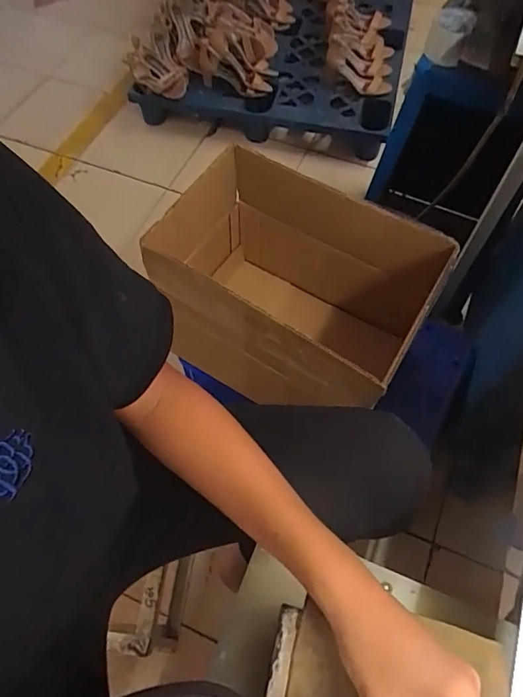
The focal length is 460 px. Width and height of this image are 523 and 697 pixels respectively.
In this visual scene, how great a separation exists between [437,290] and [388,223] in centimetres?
15.8

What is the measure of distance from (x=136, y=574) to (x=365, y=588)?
231 millimetres

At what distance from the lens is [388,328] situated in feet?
3.555

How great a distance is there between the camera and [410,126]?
118.0 cm

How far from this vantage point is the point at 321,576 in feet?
1.052

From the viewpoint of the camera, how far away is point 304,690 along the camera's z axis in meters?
0.330

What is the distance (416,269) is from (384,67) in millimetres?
1741

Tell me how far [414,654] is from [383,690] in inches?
1.12

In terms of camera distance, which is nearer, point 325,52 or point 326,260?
point 326,260

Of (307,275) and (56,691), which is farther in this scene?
(307,275)

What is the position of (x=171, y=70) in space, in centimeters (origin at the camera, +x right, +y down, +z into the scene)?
(-39.2, -121.7, 203.1)

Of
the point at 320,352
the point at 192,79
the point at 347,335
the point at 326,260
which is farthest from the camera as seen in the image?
the point at 192,79

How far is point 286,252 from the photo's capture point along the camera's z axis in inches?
42.53

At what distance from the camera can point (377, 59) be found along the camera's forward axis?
7.176 ft

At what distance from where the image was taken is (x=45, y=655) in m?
0.396

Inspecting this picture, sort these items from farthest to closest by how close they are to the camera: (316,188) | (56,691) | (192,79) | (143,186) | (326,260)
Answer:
(192,79), (143,186), (326,260), (316,188), (56,691)

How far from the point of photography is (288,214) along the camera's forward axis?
981 millimetres

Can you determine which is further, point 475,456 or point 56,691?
point 475,456

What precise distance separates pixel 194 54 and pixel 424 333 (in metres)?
1.772

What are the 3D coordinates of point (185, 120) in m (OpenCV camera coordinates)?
(-0.339, -1.014, 2.061)

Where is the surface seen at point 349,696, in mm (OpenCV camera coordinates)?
(62, 244, 326)

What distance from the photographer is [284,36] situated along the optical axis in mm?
2422

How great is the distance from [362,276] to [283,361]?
13.18 inches
